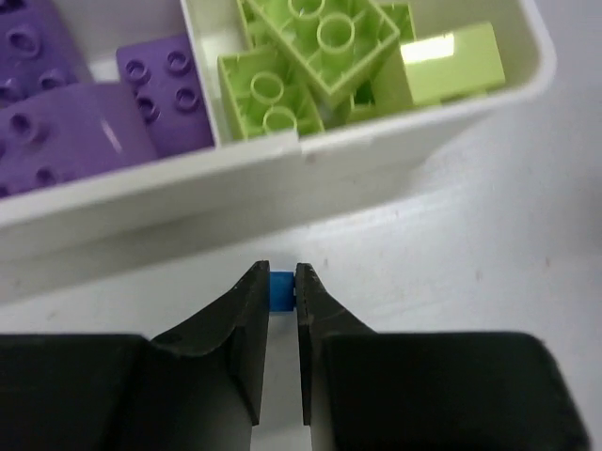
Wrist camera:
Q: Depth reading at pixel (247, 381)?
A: About 8 centimetres
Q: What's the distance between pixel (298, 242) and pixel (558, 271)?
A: About 12 centimetres
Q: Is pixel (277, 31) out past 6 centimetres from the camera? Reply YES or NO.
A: YES
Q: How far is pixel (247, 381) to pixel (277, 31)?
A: About 11 centimetres
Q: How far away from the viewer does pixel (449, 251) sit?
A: About 16 centimetres
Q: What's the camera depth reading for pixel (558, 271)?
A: About 16 centimetres
